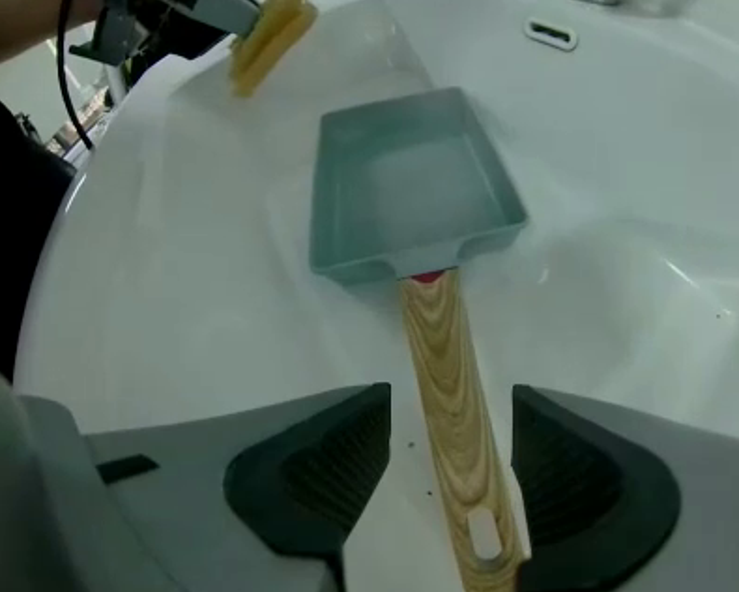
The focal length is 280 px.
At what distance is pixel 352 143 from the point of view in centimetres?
29.1

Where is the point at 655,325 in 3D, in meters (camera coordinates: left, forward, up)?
(-0.184, 0.127, -0.028)

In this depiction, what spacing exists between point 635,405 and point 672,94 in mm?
198

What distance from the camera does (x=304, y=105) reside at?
355 mm

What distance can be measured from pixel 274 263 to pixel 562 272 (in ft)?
0.789

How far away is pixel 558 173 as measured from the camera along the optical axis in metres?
0.193

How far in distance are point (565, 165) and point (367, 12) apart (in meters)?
0.360

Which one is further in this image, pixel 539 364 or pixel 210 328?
pixel 210 328

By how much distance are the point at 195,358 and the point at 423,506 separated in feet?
0.689

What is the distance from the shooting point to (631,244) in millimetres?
150

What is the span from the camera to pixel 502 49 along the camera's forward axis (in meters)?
0.177

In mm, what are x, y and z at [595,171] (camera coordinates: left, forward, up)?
(-175, 160, 96)

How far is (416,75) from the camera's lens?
0.312 meters

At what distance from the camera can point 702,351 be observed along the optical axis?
0.104m

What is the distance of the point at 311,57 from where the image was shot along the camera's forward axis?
12.94 inches

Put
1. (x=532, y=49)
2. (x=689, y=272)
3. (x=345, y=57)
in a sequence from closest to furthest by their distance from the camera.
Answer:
(x=689, y=272) < (x=532, y=49) < (x=345, y=57)

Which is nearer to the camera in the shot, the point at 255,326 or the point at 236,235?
the point at 255,326

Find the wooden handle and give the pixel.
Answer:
(434,334)
